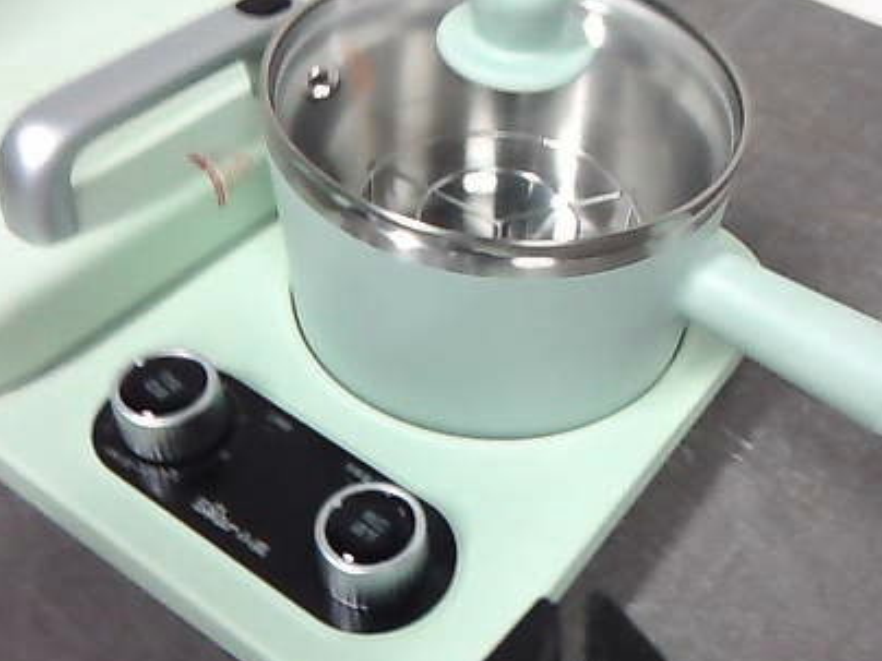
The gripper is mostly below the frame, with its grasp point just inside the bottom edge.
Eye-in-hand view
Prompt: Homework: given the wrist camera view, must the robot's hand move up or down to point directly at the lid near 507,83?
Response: up

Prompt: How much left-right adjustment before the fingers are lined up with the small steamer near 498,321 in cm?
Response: left by 2.1 cm

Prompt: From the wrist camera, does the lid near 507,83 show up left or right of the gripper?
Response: left

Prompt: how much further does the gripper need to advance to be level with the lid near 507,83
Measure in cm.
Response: 20.9 cm

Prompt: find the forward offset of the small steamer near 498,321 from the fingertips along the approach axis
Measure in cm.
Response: 17.8 cm

